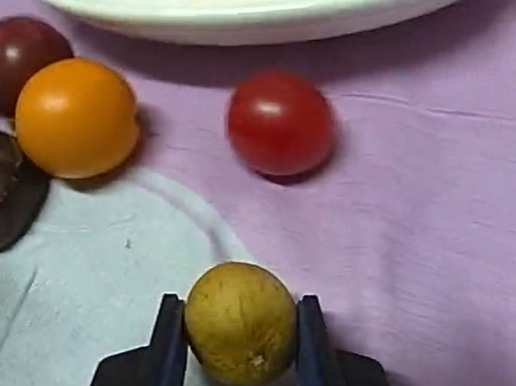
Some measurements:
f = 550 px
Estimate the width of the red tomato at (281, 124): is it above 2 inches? No
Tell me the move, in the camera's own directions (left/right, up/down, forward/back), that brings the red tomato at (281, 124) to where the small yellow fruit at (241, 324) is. Left: 0.4 inches, down: 1.7 inches and back: 1.5 inches
